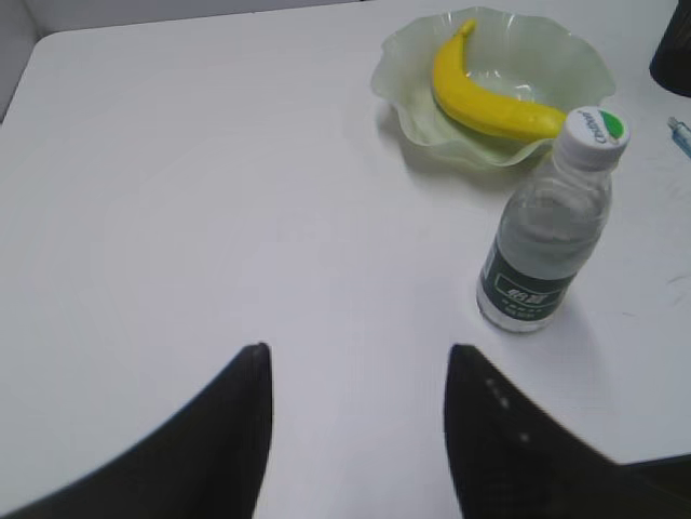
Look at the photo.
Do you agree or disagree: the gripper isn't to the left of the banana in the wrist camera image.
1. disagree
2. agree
1
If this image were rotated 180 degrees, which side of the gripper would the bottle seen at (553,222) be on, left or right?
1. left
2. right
1
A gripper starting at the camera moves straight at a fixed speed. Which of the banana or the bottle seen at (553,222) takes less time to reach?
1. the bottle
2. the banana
1
